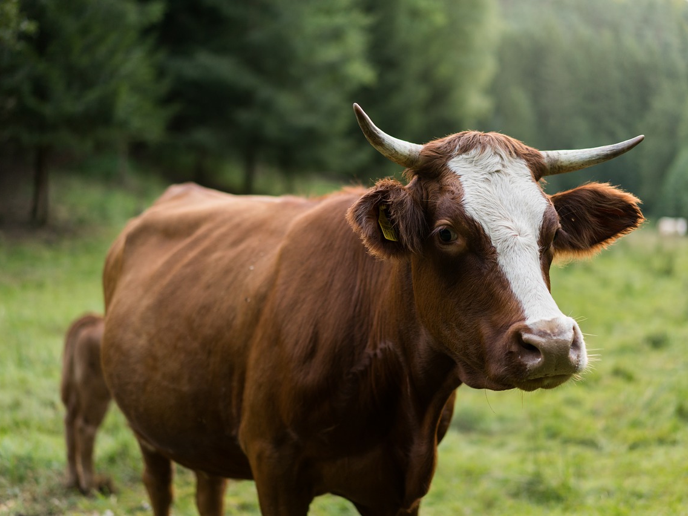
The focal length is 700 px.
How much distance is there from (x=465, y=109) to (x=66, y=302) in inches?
988

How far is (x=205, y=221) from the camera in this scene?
440 centimetres

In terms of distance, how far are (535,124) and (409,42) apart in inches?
471

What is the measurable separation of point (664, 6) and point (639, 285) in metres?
4.39

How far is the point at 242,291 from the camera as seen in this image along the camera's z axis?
3478 millimetres

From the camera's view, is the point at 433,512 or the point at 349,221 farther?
the point at 433,512

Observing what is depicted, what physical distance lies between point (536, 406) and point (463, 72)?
86.8ft

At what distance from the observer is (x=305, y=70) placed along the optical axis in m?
20.8

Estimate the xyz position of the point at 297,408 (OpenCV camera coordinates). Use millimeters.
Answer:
(-196, 634, 2941)

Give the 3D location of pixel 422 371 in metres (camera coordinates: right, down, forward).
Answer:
(0.33, 0.47, 2.91)

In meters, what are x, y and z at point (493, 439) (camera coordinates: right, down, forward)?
(1.40, 1.70, 6.53)

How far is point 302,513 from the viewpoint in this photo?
307cm

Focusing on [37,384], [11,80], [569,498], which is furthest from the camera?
[11,80]

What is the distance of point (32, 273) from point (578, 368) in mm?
10332

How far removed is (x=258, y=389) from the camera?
122 inches

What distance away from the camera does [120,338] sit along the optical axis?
4.24m

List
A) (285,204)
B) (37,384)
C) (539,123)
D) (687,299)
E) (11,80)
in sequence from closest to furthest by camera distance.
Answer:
(285,204), (37,384), (687,299), (11,80), (539,123)

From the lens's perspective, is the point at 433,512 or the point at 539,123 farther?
the point at 539,123

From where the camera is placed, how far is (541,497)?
4981 millimetres

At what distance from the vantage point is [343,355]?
9.72 feet

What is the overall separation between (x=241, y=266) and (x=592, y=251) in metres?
1.74

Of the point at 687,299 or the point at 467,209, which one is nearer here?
the point at 467,209

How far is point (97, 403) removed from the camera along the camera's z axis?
5.51 meters
